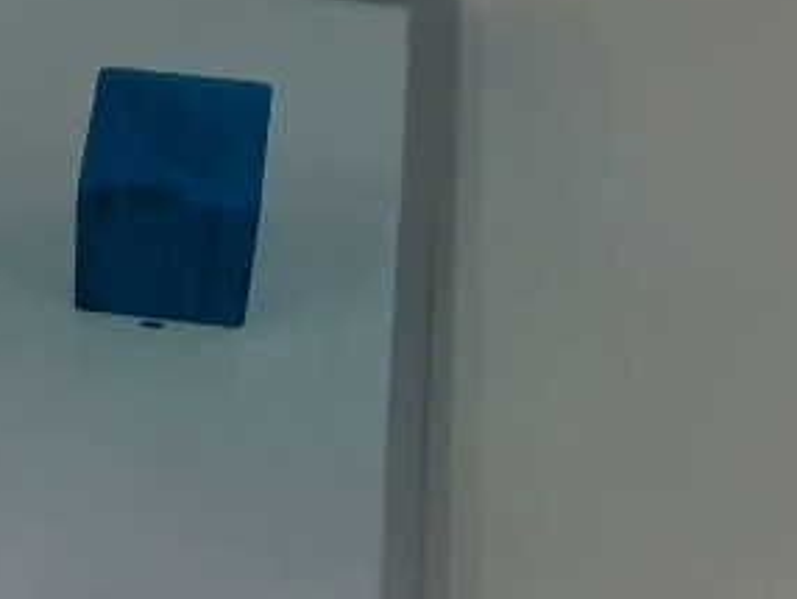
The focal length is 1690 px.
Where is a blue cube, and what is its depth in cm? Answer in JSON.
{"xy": [174, 193], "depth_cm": 44.4}
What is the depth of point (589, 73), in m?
0.558
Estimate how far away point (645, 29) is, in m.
0.573
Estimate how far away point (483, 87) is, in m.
0.552
